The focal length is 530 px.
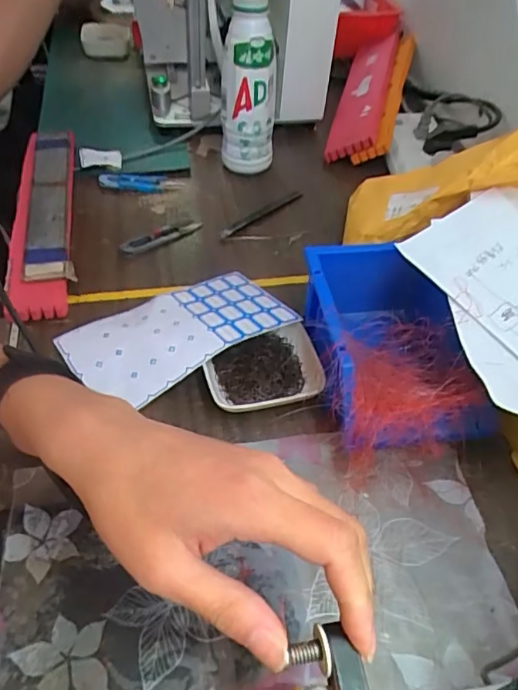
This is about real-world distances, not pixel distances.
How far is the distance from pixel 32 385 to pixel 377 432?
0.234 m

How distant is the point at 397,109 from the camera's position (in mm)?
837

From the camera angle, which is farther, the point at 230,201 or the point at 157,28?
the point at 157,28

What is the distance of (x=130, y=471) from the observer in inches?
8.85

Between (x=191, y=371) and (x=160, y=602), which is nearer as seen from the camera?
(x=160, y=602)

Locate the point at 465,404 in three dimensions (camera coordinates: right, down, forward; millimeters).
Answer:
(153, 45, 395)

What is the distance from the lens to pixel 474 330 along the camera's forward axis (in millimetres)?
399

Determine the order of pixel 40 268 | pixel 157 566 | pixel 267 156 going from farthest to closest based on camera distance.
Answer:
pixel 267 156 > pixel 40 268 > pixel 157 566

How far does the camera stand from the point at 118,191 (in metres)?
0.678

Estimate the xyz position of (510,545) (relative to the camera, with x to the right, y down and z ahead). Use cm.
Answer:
(18.1, 14.4, 37.8)

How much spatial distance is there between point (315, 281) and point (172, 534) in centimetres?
28.8

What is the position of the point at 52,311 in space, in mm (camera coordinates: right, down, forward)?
(-197, -32, 509)

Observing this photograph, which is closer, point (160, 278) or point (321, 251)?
point (321, 251)

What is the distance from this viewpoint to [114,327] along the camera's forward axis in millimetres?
496

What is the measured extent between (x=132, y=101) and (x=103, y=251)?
1.147 feet

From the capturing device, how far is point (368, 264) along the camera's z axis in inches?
18.47

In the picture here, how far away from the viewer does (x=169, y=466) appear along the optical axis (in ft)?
0.726

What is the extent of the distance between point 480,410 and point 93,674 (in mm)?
317

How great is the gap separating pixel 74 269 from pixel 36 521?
10.38 inches

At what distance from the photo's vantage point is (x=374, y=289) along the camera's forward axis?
455 mm

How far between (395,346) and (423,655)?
220mm

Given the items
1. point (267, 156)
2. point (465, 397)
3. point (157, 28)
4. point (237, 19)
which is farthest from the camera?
point (157, 28)

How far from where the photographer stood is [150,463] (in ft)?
0.737
